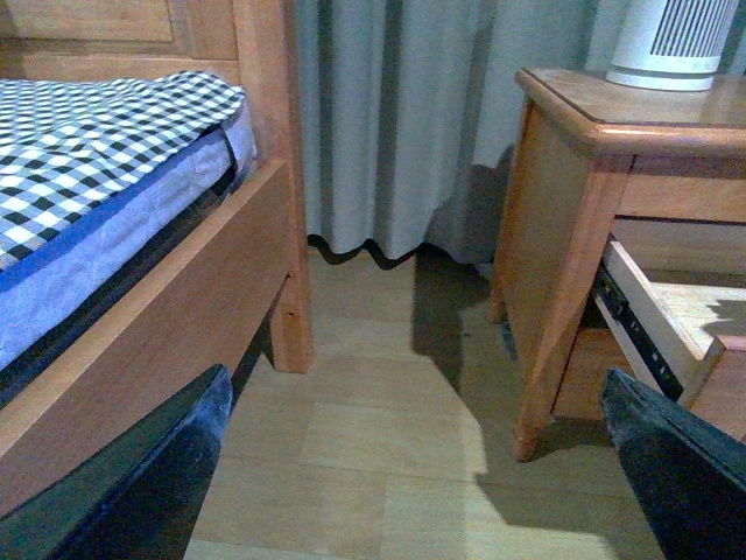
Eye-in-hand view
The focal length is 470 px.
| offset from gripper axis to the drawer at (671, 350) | right by 21.6 centimeters and down by 14.5 centimeters |
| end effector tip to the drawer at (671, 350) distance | 32.8 centimeters |
